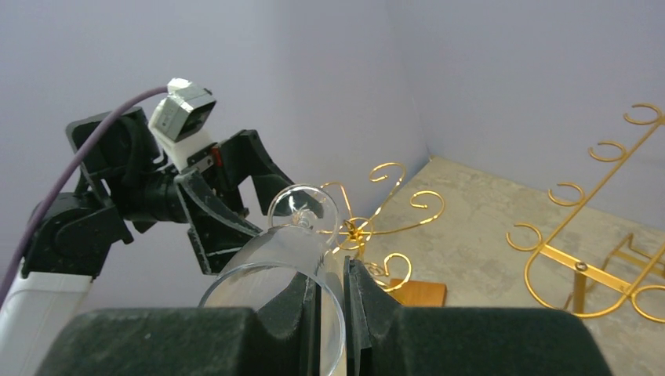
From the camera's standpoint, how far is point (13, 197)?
0.516m

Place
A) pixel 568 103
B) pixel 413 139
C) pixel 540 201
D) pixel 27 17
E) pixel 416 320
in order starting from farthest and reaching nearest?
pixel 413 139
pixel 540 201
pixel 568 103
pixel 27 17
pixel 416 320

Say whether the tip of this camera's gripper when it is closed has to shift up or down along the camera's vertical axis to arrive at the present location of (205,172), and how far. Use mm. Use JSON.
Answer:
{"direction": "up", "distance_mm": 45}

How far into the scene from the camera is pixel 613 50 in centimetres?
49.8

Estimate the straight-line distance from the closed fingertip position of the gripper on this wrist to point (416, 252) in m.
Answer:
0.683

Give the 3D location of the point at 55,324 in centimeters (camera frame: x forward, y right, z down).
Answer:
(31.6, -26.7, 12.4)

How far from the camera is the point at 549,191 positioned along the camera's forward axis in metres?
0.764

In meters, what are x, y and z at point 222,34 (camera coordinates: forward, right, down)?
(0.609, -0.210, -0.284)

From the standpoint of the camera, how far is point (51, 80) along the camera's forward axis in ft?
1.633

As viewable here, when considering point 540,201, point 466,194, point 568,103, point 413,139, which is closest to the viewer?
point 568,103

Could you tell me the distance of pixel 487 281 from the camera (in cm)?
68.0

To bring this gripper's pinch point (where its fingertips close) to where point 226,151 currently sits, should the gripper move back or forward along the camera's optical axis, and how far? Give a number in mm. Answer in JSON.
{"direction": "forward", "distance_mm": 195}

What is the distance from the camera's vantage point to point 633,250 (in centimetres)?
60.7

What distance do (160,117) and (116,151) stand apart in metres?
0.073

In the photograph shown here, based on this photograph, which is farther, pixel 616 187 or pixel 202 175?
pixel 616 187

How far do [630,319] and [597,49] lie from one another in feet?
1.412

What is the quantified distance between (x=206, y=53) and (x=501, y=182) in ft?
2.359

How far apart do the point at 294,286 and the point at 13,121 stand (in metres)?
0.617

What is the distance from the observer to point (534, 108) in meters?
0.661

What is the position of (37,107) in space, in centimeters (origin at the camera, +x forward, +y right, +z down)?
(49.9, -44.7, -12.6)

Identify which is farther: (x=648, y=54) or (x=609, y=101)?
(x=609, y=101)

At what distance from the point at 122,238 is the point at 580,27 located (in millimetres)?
675

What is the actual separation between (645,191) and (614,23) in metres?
0.307

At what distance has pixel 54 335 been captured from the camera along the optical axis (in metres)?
0.318

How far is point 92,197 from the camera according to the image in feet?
1.063

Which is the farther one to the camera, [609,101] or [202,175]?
[609,101]

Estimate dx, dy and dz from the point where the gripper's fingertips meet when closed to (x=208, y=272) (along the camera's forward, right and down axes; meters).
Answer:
(0.164, -0.117, 0.048)
